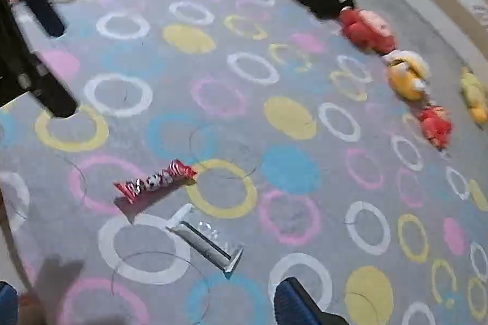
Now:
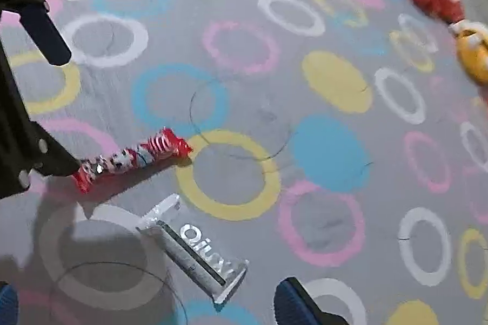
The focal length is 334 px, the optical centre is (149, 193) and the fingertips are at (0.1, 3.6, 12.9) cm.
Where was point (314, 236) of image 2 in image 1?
[285, 225]
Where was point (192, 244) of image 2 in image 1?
[206, 234]
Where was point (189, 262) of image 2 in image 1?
[205, 247]
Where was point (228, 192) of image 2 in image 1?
[223, 200]
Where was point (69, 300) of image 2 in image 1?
[126, 280]
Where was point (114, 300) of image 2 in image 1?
[158, 277]
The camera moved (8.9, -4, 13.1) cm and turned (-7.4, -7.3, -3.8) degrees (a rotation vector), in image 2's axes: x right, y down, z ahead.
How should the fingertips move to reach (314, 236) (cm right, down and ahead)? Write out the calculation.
Match in image 1: (285, 225)
Lens distortion: noticeable, but triangulation still works here
Corrected for the turn = (285, 225) rotated by (7.4, 7.3, 3.8) degrees = (335, 193)
Disparity in y = 193 - 236 = -43 px
Pixels from centre = 193 - 193 = 0 px
Depth = (focal length * move down - pixels from centre * move ahead) / disparity = (334 * (-4) - 0 * 13.1) / (-43) = (-1336 - 0) / (-43) = -1336 / (-43) = 31.1 cm
Right of the camera ≈ 16.9 cm
Down from the camera ≈ 4.4 cm
Offset = (right, down, depth) - fingertips = (16.9, 4.4, 31.1) - (0.1, 3.6, 12.9) = (16.8, 0.8, 18.2) cm
Between the fingers? no
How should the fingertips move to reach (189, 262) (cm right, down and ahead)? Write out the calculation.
Match in image 1: (205, 247)
Lens distortion: small
Corrected for the turn = (205, 247) rotated by (7.4, 7.3, 3.8) degrees = (247, 209)
Disparity in x = 247 - 189 = 58 px
Pixels from centre = 247 - 149 = 98 px
Depth = (focal length * move right - pixels from centre * move ahead) / disparity = (334 * 8.9 - 98 * 13.1) / 58 = (2972.6 - 1283.8) / 58 = 1688.8 / 58 = 29.1 cm
Right of the camera = (x - centre x) * depth / focal length = (189 - 149) * 29.1 / 334 = 3.5 cm
Down from the camera = (y - centre y) * depth / focal length = (262 - 193) * 29.1 / 334 = 6.0 cm
Offset = (right, down, depth) - fingertips = (3.5, 6.0, 29.1) - (0.1, 3.6, 12.9) = (3.4, 2.4, 16.2) cm
Between the fingers? no
